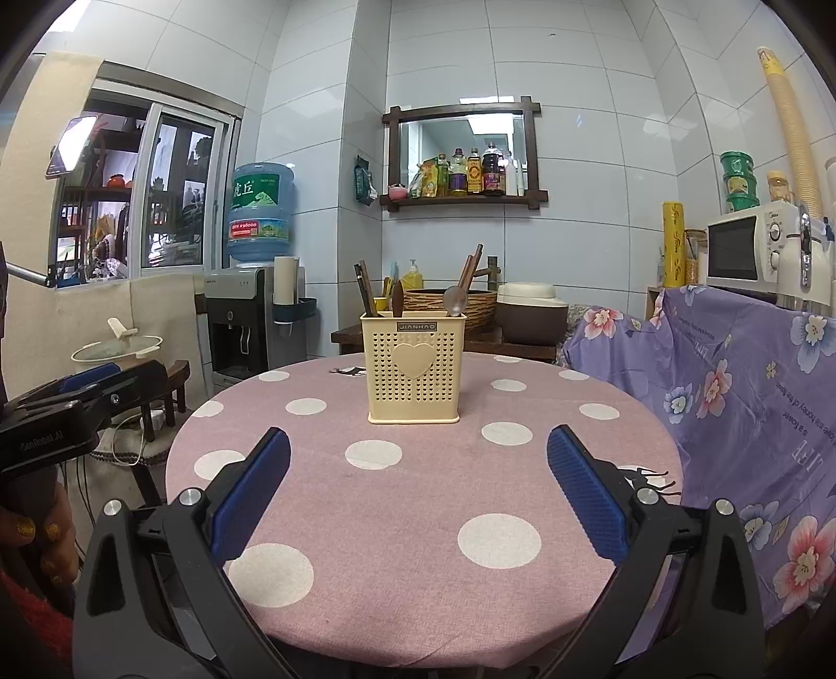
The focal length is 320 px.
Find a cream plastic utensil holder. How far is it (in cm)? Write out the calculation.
Position in the image: (413, 354)
Edges: (413, 311), (413, 423)
Apparent size = 423 - 311 = 112 px
Real size: about 16.2 cm
Distance from the camera = focal length * real size / apparent size = 320 * 16.2 / 112 = 46.3 cm
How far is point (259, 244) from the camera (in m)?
1.04
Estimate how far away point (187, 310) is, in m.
1.01
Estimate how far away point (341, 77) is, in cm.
102.0
